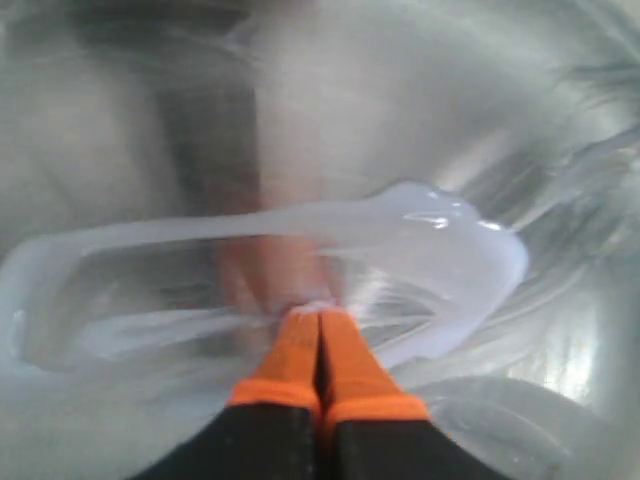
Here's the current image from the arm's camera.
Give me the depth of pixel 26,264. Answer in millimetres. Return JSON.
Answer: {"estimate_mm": 107}
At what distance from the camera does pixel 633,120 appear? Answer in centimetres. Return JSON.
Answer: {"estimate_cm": 11.7}
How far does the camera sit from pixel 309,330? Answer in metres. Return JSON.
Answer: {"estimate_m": 0.103}
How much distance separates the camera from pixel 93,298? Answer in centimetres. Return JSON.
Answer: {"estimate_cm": 11.3}
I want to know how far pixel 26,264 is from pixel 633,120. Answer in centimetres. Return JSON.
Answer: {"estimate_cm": 14.1}
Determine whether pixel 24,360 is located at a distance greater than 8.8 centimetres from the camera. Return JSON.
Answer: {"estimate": true}
